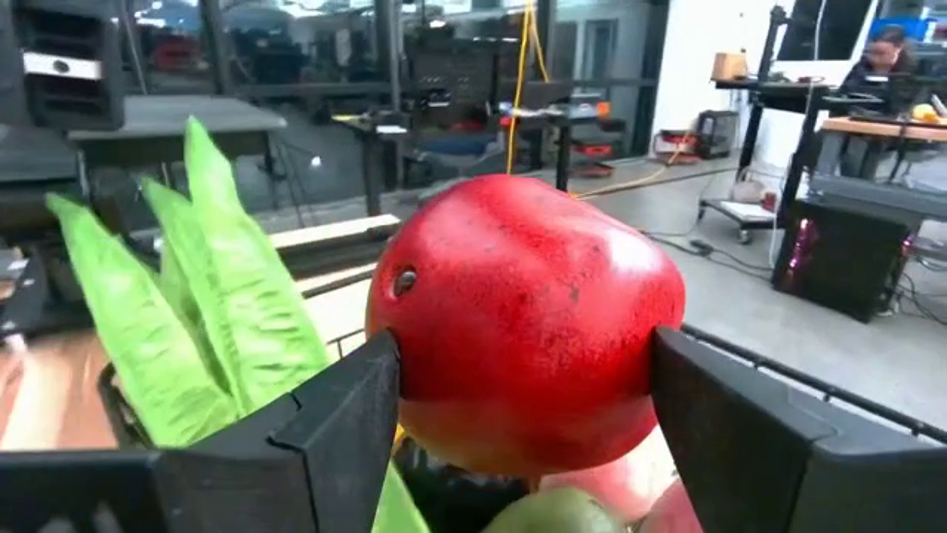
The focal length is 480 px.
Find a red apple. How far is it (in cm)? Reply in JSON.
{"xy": [527, 320], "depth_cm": 9.4}
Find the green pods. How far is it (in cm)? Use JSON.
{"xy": [222, 310], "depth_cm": 17.7}
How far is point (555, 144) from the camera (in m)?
4.03
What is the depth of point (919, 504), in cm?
4.6
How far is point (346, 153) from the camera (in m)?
3.50
